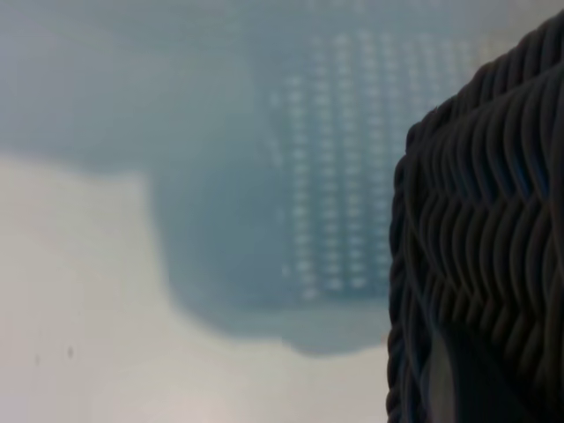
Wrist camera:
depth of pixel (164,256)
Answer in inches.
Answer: Close to 7 in.
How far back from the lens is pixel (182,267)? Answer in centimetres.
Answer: Maybe 18 cm.
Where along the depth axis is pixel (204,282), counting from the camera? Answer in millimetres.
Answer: Around 177 mm.
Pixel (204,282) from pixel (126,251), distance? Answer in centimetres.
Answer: About 3 cm.
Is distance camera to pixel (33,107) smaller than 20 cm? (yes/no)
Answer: yes
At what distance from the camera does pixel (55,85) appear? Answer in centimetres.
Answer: The camera is 16 cm from pixel (55,85).
